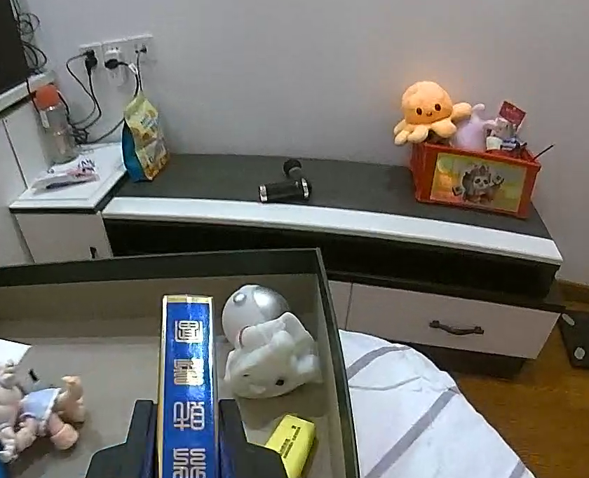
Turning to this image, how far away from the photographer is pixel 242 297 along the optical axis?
0.838 ft

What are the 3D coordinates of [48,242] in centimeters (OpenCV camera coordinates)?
(-70.0, -0.5, 110.2)

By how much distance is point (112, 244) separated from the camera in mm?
1095

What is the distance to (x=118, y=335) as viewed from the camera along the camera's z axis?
28.6cm

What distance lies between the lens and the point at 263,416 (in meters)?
0.24

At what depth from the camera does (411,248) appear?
98.5 cm

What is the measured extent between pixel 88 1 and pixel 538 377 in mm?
1738

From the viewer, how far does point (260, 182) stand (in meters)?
1.15

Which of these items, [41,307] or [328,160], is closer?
[41,307]

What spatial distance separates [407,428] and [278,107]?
111.1cm

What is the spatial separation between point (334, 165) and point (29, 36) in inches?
41.20

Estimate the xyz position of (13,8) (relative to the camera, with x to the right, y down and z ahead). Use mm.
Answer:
(-821, -799, 1038)

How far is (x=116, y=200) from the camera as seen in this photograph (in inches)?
42.99

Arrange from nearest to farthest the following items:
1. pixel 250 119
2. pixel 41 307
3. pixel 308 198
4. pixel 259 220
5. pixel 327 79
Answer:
pixel 41 307 < pixel 259 220 < pixel 308 198 < pixel 327 79 < pixel 250 119

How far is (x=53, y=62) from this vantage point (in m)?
1.17

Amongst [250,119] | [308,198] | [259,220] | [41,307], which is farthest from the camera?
[250,119]

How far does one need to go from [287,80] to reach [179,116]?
1.157 ft

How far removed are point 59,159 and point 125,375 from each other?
1198mm

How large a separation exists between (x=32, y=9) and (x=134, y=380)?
135.9 cm

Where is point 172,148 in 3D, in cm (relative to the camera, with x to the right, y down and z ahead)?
(-37.7, -29.7, 132.8)

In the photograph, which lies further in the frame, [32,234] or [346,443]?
[32,234]

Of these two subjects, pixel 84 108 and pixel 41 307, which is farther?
pixel 84 108

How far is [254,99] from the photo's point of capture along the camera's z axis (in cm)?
121.8
